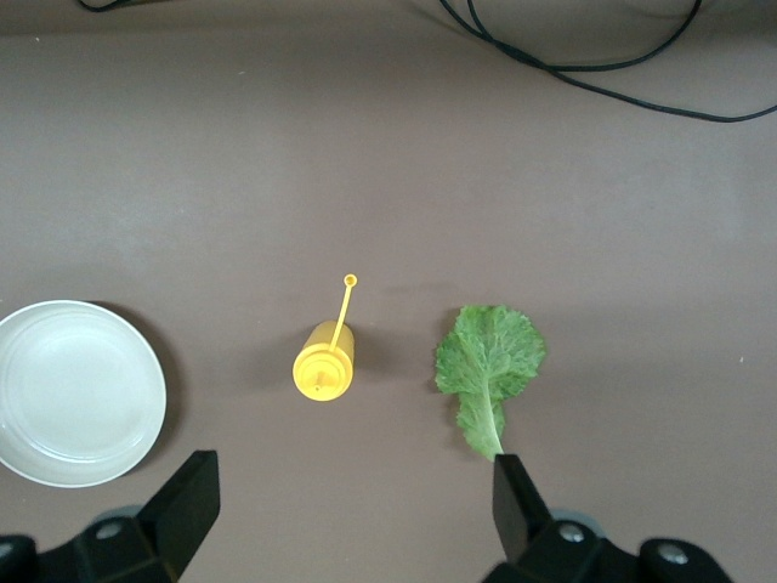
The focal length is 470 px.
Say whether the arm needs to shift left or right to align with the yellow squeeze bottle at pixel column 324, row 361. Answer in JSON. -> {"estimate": "left"}
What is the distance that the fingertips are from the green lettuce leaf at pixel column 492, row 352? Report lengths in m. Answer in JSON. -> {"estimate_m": 0.362}
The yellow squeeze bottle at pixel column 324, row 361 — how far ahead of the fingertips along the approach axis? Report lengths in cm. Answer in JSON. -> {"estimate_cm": 20.1}
